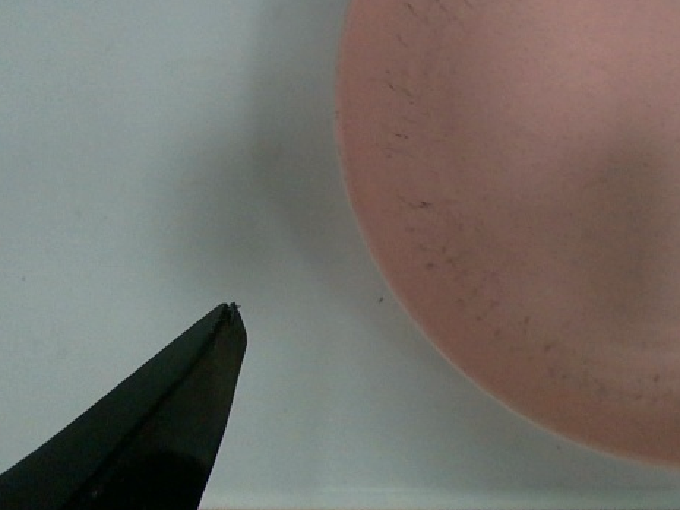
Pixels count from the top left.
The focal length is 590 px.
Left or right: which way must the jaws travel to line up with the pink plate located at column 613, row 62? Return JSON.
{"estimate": "right"}
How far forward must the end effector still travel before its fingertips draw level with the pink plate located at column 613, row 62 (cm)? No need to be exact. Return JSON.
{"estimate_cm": 13}
